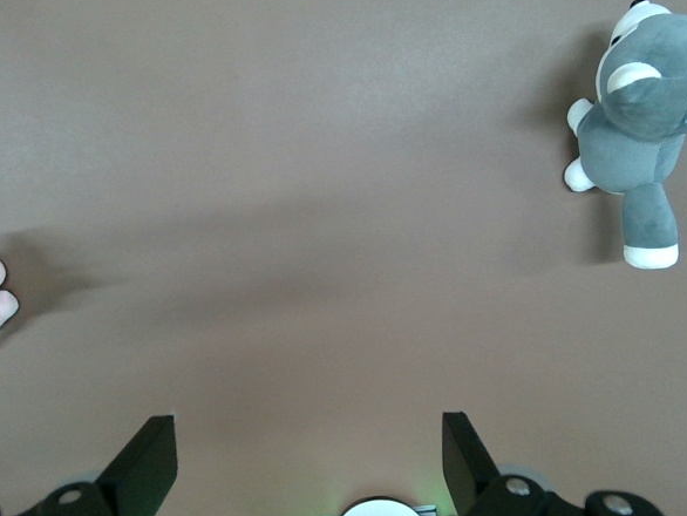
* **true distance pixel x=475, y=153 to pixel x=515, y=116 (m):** 0.064
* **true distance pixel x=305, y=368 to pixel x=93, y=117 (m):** 0.435
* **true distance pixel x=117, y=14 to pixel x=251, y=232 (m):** 0.304
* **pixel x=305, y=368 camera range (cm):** 65.4
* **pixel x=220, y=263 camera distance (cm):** 61.4
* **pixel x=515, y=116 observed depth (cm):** 55.8
